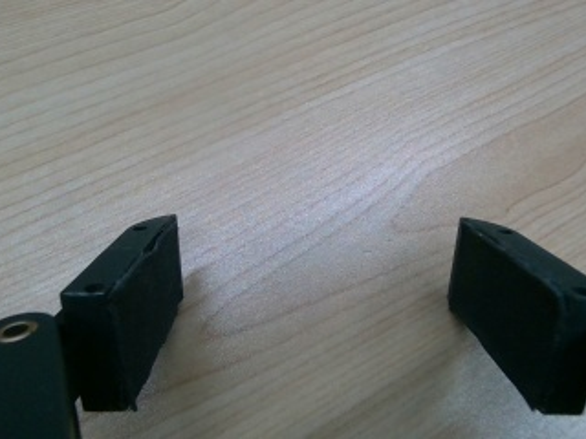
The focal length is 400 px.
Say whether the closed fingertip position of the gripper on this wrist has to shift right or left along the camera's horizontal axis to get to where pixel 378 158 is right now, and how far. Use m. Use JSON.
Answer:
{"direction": "right", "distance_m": 0.022}

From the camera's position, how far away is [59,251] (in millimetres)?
108

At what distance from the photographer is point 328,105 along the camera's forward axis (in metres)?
0.138

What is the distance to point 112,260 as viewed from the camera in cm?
7.0

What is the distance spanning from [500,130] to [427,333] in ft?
0.250

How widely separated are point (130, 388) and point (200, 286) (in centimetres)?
4.0

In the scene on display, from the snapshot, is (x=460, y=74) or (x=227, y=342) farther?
(x=460, y=74)

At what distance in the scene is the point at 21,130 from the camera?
0.420ft

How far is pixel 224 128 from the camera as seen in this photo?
13.1 centimetres

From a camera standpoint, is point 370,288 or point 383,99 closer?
point 370,288

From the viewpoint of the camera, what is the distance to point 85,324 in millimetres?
61

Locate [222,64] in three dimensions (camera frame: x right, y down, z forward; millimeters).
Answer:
(-26, -57, 146)

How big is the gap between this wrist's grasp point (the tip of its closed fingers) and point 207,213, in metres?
0.032

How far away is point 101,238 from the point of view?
0.111m

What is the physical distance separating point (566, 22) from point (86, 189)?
0.192m

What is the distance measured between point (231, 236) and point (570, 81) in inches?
5.33

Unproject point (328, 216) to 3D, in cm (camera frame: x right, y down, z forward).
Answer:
(1.0, -0.1, 11.7)

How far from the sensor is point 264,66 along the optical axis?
146 millimetres

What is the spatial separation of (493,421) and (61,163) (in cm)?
13.9

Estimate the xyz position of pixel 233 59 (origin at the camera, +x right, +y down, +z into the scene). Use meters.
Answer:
(-0.022, -0.060, 0.147)

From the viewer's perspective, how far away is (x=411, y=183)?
12.3 cm

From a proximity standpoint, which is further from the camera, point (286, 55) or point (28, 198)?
point (286, 55)

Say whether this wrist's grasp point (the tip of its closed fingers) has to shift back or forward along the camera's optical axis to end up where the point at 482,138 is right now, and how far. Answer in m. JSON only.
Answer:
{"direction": "forward", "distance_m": 0.019}

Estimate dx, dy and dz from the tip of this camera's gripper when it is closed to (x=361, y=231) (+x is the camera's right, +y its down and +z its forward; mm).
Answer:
(14, -4, 1)

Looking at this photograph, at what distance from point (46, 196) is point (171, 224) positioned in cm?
5.7

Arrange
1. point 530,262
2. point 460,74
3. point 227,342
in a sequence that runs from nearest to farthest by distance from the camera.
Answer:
point 530,262 < point 227,342 < point 460,74

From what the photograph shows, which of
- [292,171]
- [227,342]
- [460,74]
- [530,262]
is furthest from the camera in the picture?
[460,74]
